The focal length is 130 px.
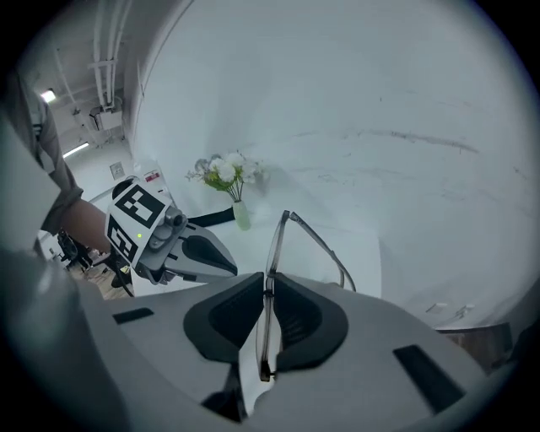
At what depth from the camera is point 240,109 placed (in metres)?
0.38

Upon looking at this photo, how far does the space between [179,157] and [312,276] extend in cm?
109.1

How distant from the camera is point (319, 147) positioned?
0.32 meters

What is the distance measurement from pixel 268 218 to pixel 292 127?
36.1cm

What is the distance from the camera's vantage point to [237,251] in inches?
17.10

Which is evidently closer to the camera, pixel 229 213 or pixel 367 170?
pixel 367 170

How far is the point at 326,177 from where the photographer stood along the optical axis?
35.5 centimetres

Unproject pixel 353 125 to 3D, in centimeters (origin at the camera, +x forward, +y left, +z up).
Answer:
(24.7, -20.4, 21.9)

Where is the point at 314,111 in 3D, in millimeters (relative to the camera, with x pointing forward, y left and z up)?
(278, -115, 271)

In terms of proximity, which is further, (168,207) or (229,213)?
(229,213)

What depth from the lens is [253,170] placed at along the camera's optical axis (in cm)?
35.9

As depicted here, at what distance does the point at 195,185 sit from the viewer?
0.81m

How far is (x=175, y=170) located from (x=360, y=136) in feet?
4.16

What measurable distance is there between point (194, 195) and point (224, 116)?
0.67 meters

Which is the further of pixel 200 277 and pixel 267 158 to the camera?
pixel 267 158

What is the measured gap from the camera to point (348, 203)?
357mm

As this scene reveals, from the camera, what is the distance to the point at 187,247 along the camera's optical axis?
0.547 feet
